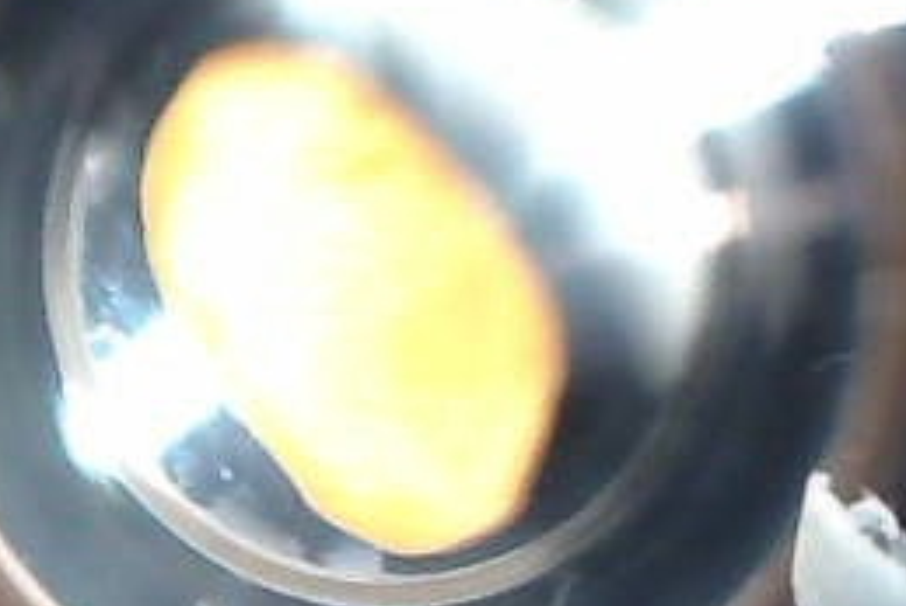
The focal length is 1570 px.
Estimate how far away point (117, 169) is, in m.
0.328
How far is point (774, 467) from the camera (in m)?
0.317
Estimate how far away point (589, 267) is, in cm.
32.5
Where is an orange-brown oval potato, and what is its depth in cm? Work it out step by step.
Pixel: (369, 303)
Opposite edges: (227, 398), (480, 187)
Apparent size = √((480 − 227)² + (398 − 187)²) = 329 px
Physical size ≈ 5.7 cm
Depth = focal length × physical size ÷ apparent size = 1570 × 5.7 ÷ 329 = 27.2 cm
